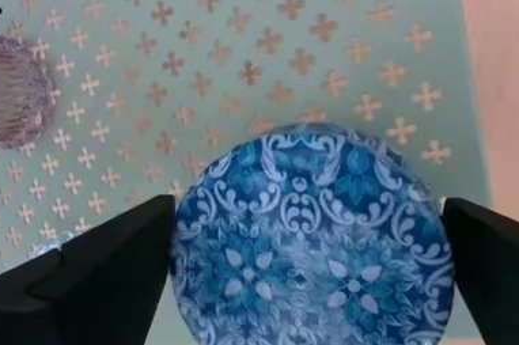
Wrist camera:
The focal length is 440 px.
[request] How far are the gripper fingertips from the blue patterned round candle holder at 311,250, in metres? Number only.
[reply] 0.011
